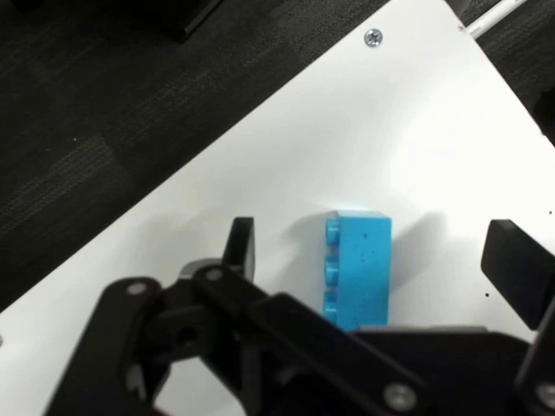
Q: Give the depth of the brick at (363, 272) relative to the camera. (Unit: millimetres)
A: Looks like 160 mm.
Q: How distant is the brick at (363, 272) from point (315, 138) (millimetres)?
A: I get 65 mm.
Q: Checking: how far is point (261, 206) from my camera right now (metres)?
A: 0.195 m or so.
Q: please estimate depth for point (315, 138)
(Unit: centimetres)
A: That's 19.0 cm.
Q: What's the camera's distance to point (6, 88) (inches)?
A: Estimated at 42.2 in.
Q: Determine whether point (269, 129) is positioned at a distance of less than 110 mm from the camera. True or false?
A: false
